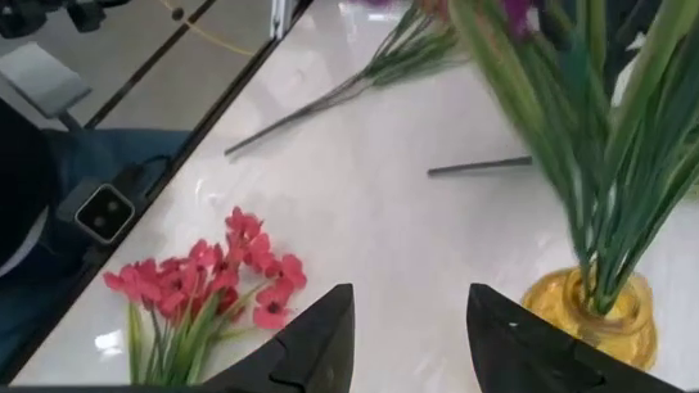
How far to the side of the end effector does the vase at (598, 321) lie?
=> right by 8.2 centimeters
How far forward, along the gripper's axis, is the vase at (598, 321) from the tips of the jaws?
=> about 5.1 centimeters
